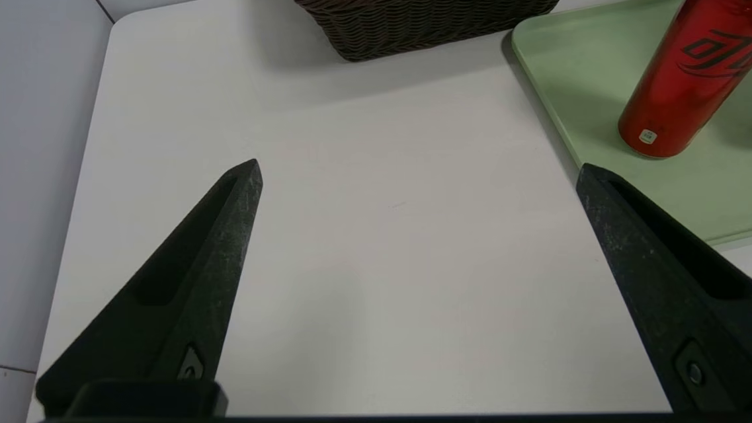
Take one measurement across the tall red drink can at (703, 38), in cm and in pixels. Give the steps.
True size ≈ 5.8 cm
Edge pixels: (674, 15), (746, 74)
Size in the image = √((746 - 674)² + (74 - 15)²) = 93 px
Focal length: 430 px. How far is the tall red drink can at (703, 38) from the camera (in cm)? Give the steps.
Distance from the camera = focal length · true size / size in the image = 430 · 5.8 / 93 = 26.8 cm
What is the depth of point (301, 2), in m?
0.34
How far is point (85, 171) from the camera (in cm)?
39.1
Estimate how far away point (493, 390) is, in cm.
27.1
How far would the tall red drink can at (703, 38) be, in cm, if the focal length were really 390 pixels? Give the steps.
Distance from the camera = focal length · true size / size in the image = 390 · 5.8 / 93 = 24.3 cm
